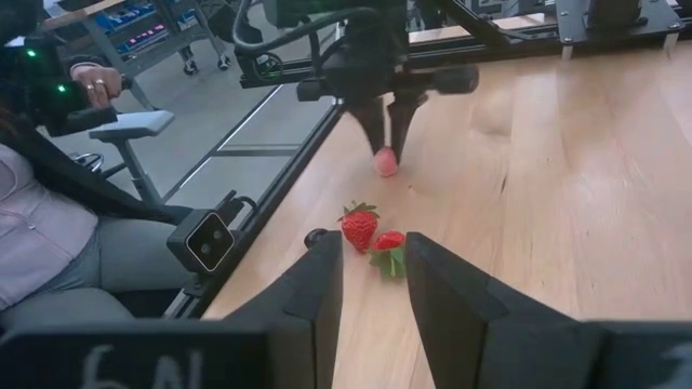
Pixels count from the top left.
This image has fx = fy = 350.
<question>Would lining up on the small pink fruit at pixel x=385, y=160 mean heading right?</question>
<answer>Yep</answer>
<question>Is the small pink fruit at pixel x=385, y=160 still farther away than 460 millimeters along the line the tool tip is pointing?</question>
<answer>Nope</answer>
<question>How far is the strawberry at pixel x=359, y=219 from where the picture was taken (mm)?</question>
<answer>304</answer>
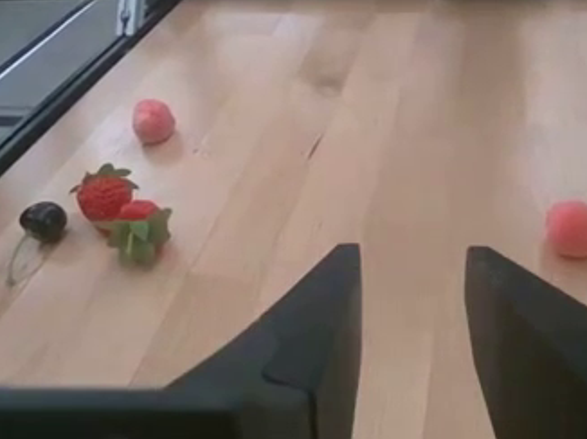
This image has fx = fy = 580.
<question>Would lining up on the pink fruit at pixel x=152, y=112 mean heading right?</question>
<answer>Nope</answer>
<question>Is the pink fruit at pixel x=152, y=112 still farther away than 200 millimeters along the line the tool tip is pointing?</question>
<answer>Yep</answer>
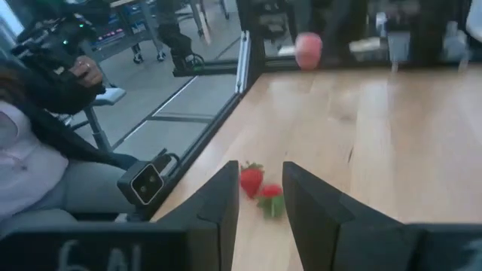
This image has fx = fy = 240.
<question>Is the red strawberry at pixel x=251, y=172 still farther away than 300 millimeters along the line the tool tip is pointing?</question>
<answer>Nope</answer>
